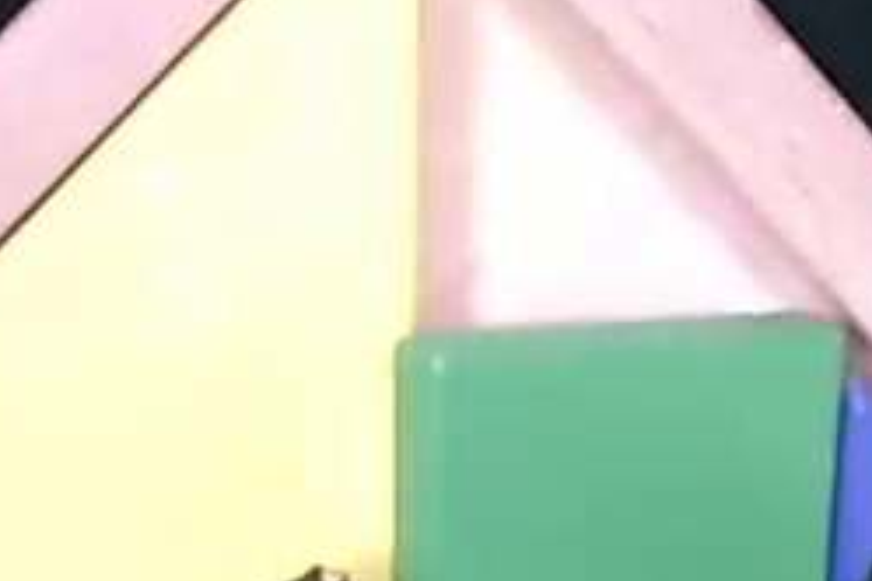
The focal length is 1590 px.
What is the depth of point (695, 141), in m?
0.131
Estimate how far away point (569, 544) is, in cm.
12.5
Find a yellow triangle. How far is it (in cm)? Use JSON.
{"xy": [134, 425], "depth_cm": 12.6}
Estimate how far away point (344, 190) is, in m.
0.124
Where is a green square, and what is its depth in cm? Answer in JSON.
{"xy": [611, 484], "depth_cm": 12.7}
